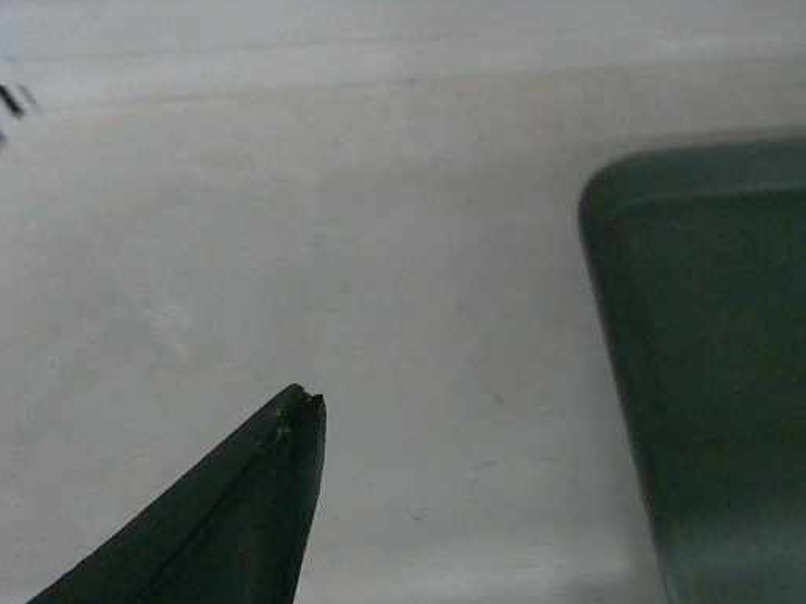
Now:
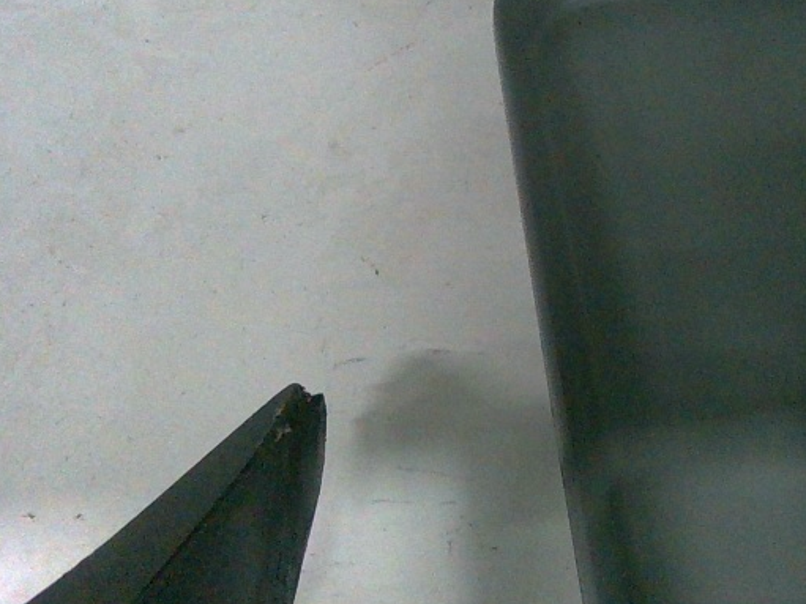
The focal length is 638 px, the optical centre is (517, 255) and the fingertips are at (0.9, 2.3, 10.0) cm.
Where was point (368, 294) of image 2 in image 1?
[494, 416]
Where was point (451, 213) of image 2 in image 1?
[549, 360]
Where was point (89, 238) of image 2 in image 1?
[287, 370]
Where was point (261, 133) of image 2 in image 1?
[404, 295]
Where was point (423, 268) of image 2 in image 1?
[532, 400]
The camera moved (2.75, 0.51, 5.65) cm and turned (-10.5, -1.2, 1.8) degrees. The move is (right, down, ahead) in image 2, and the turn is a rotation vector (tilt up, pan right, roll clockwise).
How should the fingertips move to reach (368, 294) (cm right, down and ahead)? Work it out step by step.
Same point in image 1: (494, 416)
Lens distortion: small
With the camera's turn undone = (494, 416) rotated by (10.5, 1.2, -1.8) degrees = (511, 296)
Parallax in x = 511 − 368 = 143 px
Pixels from centre = 511 − 517 = -6 px
Depth = (focal length × move right − pixels from centre × move ahead) / parallax = (638 × 2.75 − (-6) × 5.65) / 143 = (1754.5 − (-33.9)) / 143 = 1788.4 / 143 = 12.5 cm
Right of the camera = (x − centre x) × depth / focal length = (368 − 517) × 12.5 / 638 = -2.9 cm
Down from the camera = (y − centre y) × depth / focal length = (294 − 255) × 12.5 / 638 = 0.8 cm
From the fingertips = (right, down, depth) − fingertips = (-2.9, 0.8, 12.5) − (0.9, 2.3, 10.0) = (-3.8, -1.5, 2.5) cm
Between the fingers? no
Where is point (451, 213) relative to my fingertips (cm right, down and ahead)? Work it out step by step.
Same point in image 1: (549, 360)
Lens distortion: small
With the camera's turn undone = (549, 360) rotated by (10.5, 1.2, -1.8) degrees = (563, 241)
Parallax in x = 563 − 451 = 112 px
Pixels from centre = 563 − 517 = 46 px
Depth = (focal length × move right − pixels from centre × move ahead) / parallax = (638 × 2.75 − 46 × 5.65) / 112 = (1754.5 − 259.9) / 112 = 1494.6 / 112 = 13.3 cm
Right of the camera = (x − centre x) × depth / focal length = (451 − 517) × 13.3 / 638 = -1.4 cm
Down from the camera = (y − centre y) × depth / focal length = (213 − 255) × 13.3 / 638 = -0.9 cm
From the fingertips = (right, down, depth) − fingertips = (-1.4, -0.9, 13.3) − (0.9, 2.3, 10.0) = (-2.3, -3.2, 3.3) cm
Between the fingers? no
